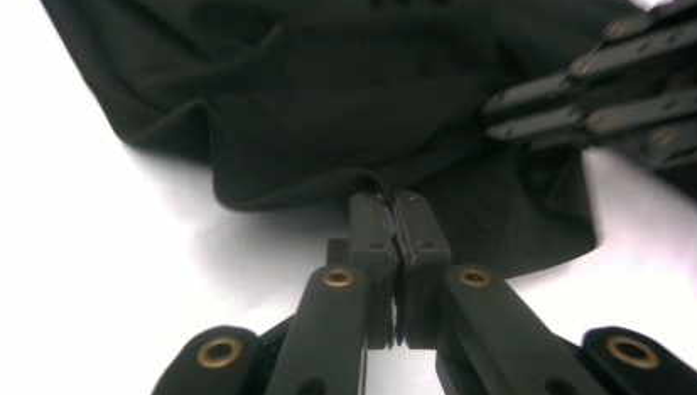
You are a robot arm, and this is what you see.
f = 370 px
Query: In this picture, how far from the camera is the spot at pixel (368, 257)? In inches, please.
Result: 3.2in, roughly.
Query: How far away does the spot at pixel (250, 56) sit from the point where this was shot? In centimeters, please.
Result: Maybe 16.9cm.
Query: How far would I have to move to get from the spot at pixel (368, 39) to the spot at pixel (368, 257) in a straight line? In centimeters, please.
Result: About 13.9cm apart.
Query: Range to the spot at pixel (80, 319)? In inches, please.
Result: About 4.4in.
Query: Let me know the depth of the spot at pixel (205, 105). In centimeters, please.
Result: That's 12.4cm.
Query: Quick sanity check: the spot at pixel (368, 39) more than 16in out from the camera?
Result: No.
